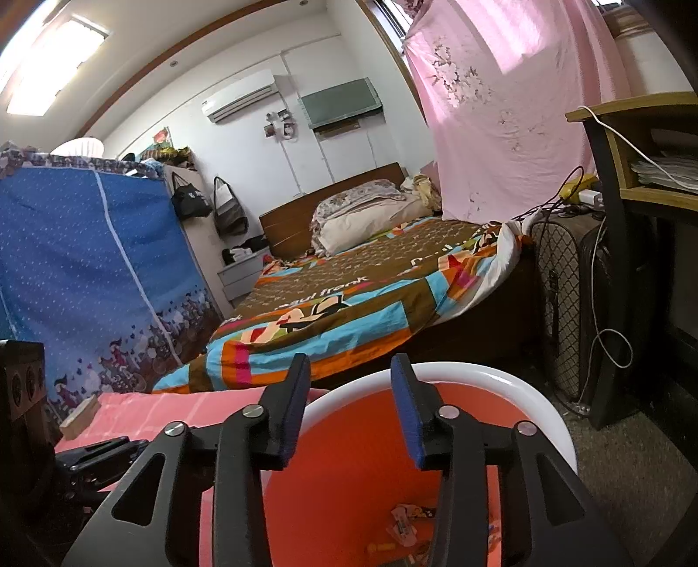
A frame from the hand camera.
Operator: Is the fan heater at (563, 305) farther from the camera than the surface at (170, 274), or is it the other way around?
Robot: the surface at (170, 274)
Operator: How far does the camera sit from the surface at (472, 181), in meters?
Robot: 1.20 m
Operator: Which sits in front relative to the camera, the surface at (362, 498) or the surface at (398, 223)?
Robot: the surface at (362, 498)
Operator: If I'm looking through this camera, how far away is the surface at (292, 501), in meters?
Robot: 0.20 m
